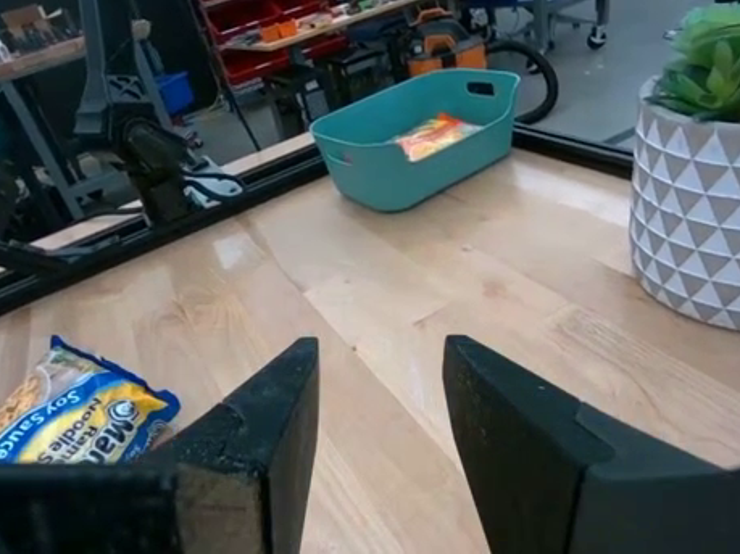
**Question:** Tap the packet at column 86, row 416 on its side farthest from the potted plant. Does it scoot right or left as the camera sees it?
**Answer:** right

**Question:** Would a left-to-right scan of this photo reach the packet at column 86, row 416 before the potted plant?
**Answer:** yes

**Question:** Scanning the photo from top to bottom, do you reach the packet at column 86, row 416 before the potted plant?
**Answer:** no

